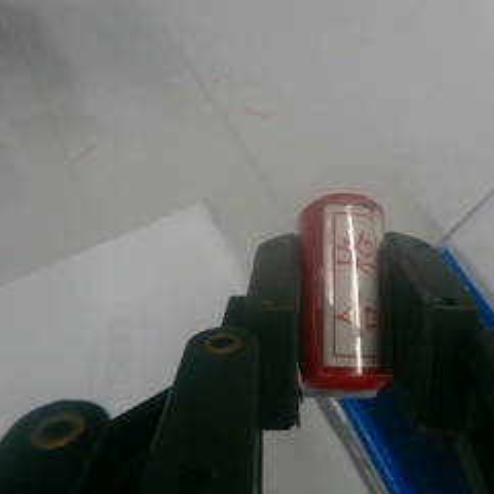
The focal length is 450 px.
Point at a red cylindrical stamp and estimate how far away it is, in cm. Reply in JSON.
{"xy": [342, 359], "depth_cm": 8.8}
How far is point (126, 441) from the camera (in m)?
0.065
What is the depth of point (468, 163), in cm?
26.3
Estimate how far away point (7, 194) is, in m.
0.238
